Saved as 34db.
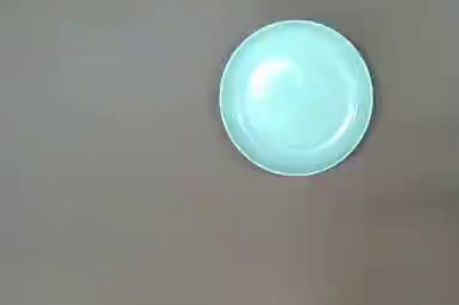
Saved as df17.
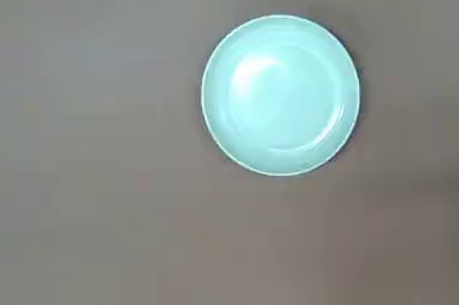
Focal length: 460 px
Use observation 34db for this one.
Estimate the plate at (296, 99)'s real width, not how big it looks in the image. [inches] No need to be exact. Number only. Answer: 8
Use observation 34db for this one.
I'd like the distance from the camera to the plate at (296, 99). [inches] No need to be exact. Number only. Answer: 24
